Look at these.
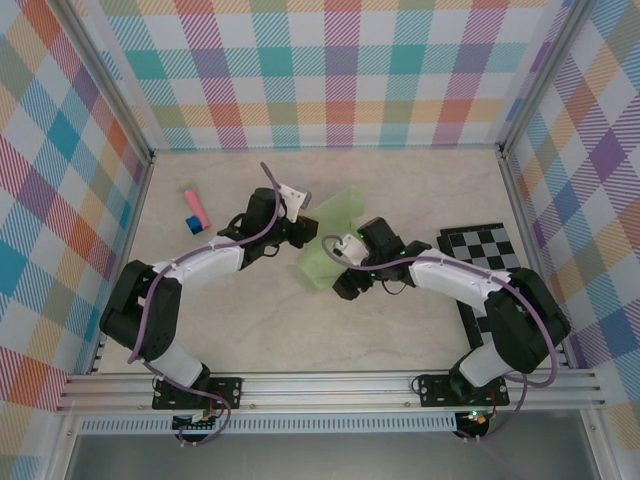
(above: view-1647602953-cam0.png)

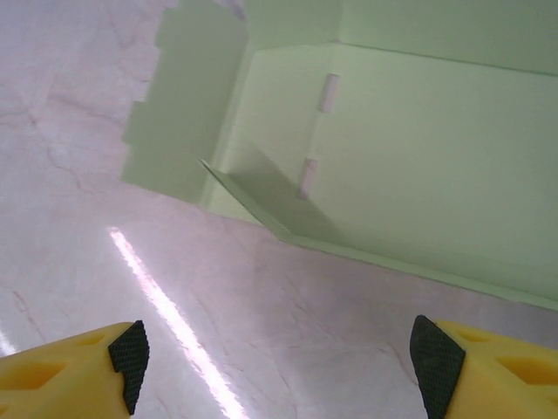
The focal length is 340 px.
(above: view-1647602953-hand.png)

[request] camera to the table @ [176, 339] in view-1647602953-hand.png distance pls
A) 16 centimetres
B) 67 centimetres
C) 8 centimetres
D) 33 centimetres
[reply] A)
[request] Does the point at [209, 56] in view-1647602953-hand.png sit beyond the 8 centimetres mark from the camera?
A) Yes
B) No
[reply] A)
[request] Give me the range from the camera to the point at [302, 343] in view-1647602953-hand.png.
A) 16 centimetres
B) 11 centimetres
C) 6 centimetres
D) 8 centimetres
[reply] A)
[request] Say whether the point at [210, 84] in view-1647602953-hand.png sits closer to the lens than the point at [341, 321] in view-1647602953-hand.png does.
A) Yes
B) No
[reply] B)
